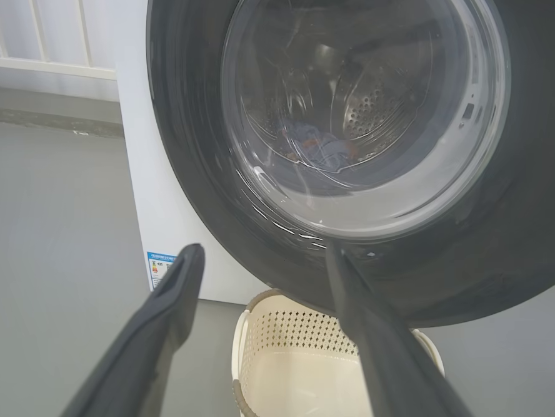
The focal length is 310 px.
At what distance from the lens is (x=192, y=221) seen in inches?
19.33

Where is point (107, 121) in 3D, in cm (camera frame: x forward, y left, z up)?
(103.7, 59.4, 30.3)

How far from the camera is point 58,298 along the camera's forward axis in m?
0.578

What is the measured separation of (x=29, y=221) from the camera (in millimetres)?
727

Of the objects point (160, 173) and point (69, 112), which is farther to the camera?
point (69, 112)

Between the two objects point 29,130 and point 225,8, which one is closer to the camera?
point 225,8

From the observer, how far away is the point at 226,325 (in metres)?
0.586

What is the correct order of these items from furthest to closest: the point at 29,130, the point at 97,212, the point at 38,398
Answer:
the point at 29,130 → the point at 97,212 → the point at 38,398

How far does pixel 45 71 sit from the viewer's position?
3.367ft

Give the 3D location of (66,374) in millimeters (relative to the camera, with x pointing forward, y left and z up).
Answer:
(473, 333, -262)

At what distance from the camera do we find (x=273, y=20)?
34.4 centimetres

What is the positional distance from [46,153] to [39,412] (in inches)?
34.02

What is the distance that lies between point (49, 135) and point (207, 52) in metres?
1.094

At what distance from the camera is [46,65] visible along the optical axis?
0.991m

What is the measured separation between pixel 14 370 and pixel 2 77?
3.709 feet

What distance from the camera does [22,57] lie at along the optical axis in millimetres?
994

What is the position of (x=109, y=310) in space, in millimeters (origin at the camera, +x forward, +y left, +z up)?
(575, 318, -193)

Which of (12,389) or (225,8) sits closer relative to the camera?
(225,8)

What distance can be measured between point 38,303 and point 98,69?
801 millimetres

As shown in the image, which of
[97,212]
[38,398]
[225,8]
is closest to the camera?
[225,8]

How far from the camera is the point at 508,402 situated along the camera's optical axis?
53.1 cm

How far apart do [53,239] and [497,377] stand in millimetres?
970

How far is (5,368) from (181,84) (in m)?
0.520
